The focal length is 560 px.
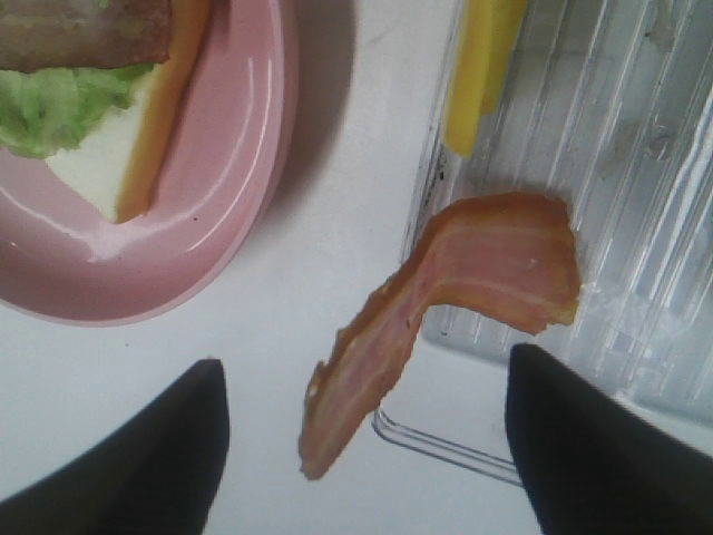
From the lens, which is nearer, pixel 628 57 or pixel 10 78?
pixel 628 57

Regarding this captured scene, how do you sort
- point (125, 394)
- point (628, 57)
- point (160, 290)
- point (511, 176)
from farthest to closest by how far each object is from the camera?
1. point (125, 394)
2. point (160, 290)
3. point (511, 176)
4. point (628, 57)

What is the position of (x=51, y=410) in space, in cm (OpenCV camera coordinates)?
(-16.2, 8.7, 29.9)

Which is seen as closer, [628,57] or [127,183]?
[628,57]

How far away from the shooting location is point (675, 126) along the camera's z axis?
0.176 m

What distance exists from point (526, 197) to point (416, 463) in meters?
0.129

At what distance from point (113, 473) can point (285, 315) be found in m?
0.163

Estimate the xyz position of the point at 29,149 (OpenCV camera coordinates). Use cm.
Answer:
(-12.1, -3.6, 20.8)

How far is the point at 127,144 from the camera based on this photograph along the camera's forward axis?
20.3cm

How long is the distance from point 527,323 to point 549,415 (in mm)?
106

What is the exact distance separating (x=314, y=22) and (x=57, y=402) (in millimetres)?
237

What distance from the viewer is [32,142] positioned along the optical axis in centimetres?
20.8

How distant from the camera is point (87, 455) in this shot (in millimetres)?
81

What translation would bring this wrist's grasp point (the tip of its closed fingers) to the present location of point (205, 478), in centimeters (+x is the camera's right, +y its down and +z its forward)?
(-2.8, 1.2, -1.6)

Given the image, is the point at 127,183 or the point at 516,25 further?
the point at 127,183

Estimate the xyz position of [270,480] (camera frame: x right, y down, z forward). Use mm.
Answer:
(-42, 114, 272)

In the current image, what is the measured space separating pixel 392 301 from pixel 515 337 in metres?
0.091

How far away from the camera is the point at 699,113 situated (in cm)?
17.3

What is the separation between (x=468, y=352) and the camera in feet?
0.722

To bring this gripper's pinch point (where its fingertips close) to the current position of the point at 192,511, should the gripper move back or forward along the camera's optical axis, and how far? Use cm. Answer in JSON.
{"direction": "back", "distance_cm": 2.3}

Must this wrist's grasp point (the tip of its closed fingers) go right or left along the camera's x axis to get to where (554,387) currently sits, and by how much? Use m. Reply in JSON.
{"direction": "right", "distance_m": 0.034}

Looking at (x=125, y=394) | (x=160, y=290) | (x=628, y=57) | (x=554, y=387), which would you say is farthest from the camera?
(x=125, y=394)

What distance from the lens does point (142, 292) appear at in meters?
0.227

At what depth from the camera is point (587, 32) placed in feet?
0.571

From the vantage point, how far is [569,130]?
184 millimetres

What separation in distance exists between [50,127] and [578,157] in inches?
7.36

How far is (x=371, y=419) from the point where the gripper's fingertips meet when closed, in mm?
132
